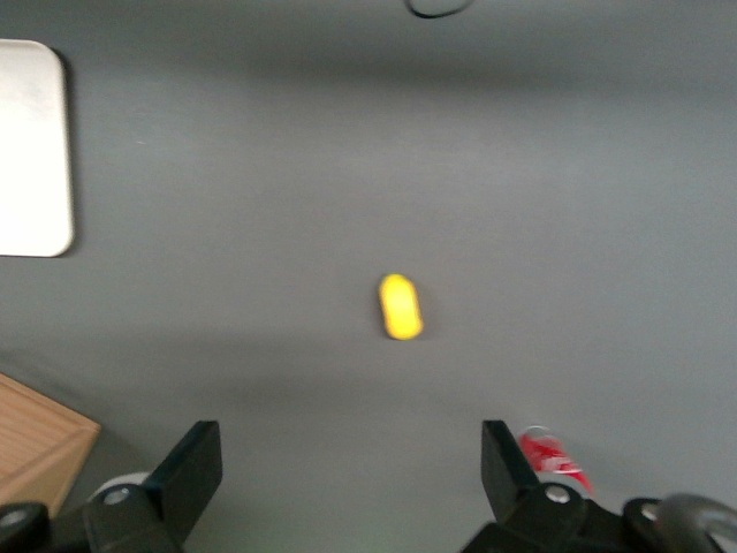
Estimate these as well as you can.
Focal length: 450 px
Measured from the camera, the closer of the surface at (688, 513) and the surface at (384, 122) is the surface at (688, 513).
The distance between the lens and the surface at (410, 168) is 58 centimetres.
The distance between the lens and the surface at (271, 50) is 55 centimetres.
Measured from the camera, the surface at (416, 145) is 57 centimetres away.
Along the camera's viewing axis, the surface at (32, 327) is 60 centimetres out.
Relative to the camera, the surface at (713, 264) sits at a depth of 60 centimetres.
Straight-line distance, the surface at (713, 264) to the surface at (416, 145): 44 centimetres.
